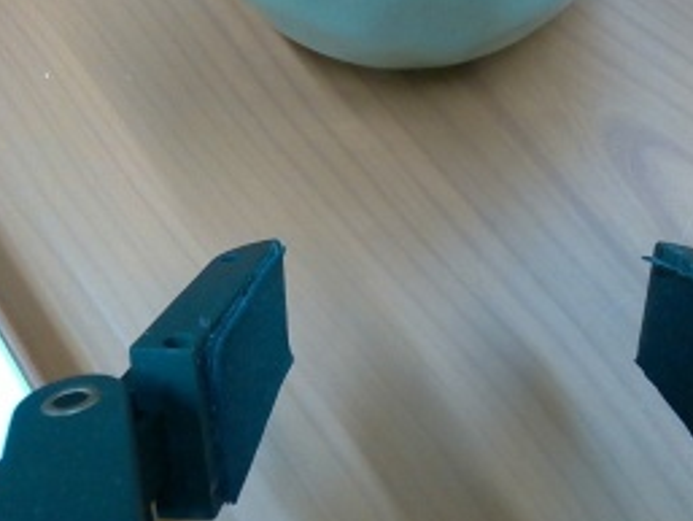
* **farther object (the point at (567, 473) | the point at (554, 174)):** The point at (554, 174)
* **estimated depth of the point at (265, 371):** 9.0 cm
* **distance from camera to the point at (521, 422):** 12.2 cm
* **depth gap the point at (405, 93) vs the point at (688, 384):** 7.1 cm
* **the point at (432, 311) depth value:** 13.3 cm
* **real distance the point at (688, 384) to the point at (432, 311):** 6.0 cm
